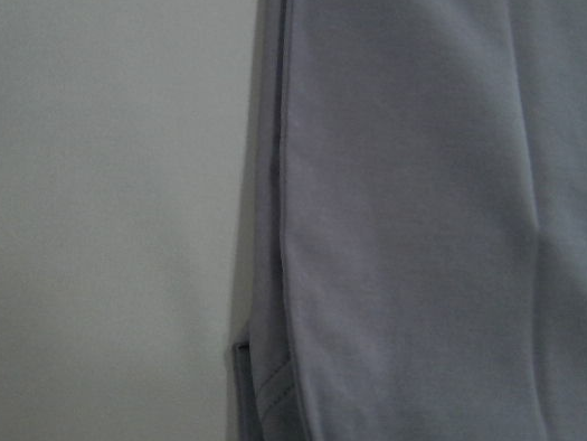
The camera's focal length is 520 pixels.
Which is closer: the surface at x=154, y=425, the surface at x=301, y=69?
the surface at x=154, y=425

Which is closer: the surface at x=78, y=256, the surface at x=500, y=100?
the surface at x=78, y=256

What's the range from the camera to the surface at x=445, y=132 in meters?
0.213m

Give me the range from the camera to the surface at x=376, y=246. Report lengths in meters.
0.196m

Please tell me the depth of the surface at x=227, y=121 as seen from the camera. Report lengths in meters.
0.196m

